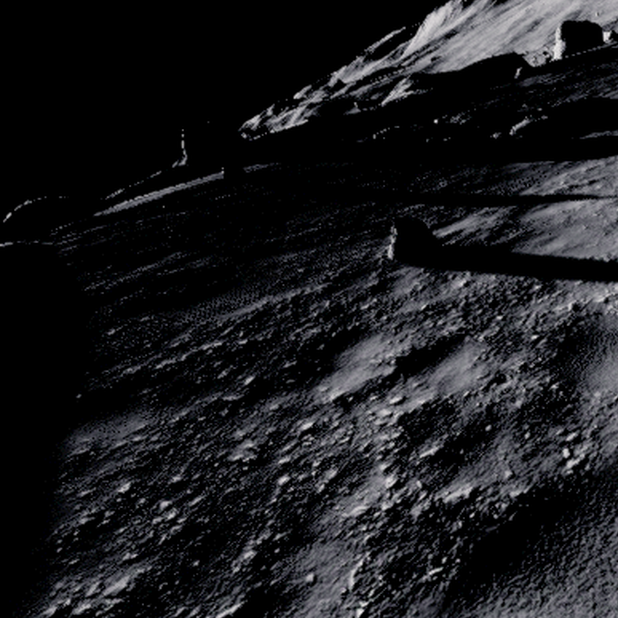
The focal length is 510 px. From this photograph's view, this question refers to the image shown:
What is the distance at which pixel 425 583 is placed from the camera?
2.26 meters

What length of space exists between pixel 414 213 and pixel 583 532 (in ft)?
23.4

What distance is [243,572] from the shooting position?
275 cm

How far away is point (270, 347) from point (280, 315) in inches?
31.3

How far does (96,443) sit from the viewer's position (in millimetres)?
4395

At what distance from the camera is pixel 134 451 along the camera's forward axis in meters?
4.13

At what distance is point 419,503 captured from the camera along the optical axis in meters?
2.70

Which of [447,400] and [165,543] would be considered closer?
[165,543]

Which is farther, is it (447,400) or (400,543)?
(447,400)

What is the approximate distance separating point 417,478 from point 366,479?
1.05ft

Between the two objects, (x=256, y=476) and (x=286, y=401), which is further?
(x=286, y=401)

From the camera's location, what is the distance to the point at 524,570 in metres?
2.11

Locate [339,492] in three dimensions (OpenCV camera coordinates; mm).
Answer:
(198, 1081, 3022)

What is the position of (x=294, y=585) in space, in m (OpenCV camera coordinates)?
(-0.05, 1.35, 2.55)

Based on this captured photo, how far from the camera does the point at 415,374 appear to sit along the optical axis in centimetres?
392

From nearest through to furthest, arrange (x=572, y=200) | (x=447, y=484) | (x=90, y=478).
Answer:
(x=447, y=484) < (x=90, y=478) < (x=572, y=200)

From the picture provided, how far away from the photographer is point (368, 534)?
2654 millimetres

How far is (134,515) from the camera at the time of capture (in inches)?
136

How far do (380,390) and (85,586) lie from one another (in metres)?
2.15

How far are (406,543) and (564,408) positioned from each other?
51.0 inches

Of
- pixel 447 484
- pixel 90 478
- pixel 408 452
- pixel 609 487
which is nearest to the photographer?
pixel 609 487

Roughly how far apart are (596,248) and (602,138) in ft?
24.0

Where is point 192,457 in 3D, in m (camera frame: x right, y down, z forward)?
(-0.80, 1.06, 3.85)
